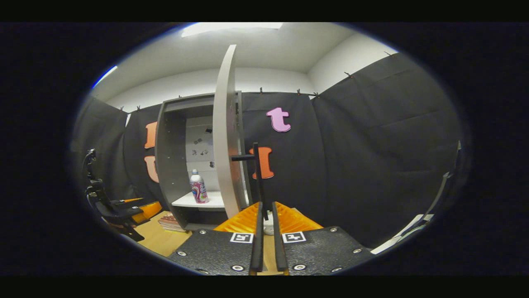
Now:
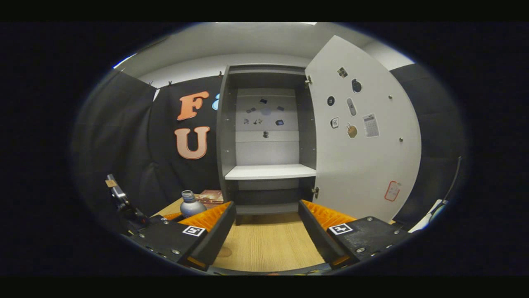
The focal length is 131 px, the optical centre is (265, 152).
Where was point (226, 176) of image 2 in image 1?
[173, 203]
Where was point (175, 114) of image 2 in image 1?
[143, 142]
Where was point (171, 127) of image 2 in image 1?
[141, 154]
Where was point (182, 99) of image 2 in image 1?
[147, 127]
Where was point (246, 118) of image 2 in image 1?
[194, 149]
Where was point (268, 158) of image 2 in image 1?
[216, 185]
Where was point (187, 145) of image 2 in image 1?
[155, 172]
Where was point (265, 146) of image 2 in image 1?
[212, 174]
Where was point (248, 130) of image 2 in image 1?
[196, 160]
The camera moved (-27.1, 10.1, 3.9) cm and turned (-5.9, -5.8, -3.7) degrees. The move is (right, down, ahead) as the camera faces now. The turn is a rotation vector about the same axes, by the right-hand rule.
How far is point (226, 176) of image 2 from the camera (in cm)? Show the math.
Same point in image 1: (173, 203)
Lens distortion: too large to triangulate
Depth by eye ≈ 52.6 cm
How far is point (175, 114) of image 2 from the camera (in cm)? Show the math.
Same point in image 1: (143, 142)
Lens distortion: too large to triangulate
Depth by eye ≈ 91.0 cm
